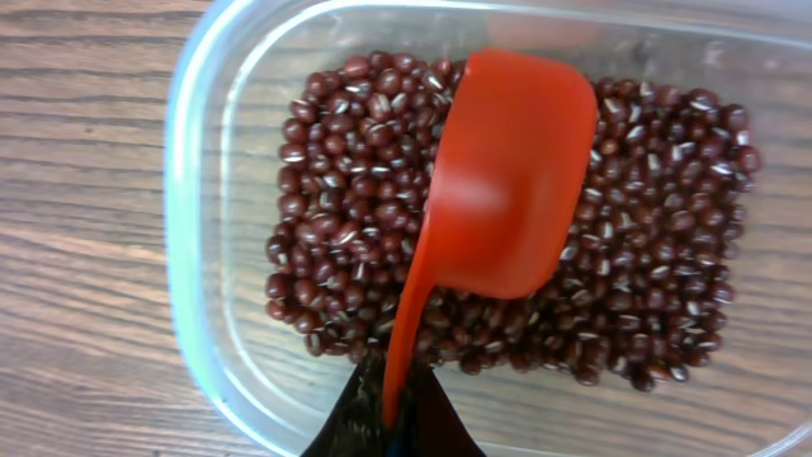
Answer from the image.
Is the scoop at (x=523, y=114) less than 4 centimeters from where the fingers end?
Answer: no
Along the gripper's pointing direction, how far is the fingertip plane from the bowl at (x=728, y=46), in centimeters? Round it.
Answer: 8 centimeters
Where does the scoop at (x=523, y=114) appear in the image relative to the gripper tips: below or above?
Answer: above
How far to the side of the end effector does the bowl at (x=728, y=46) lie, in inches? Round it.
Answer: 4 inches right
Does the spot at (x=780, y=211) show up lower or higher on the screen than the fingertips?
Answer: higher
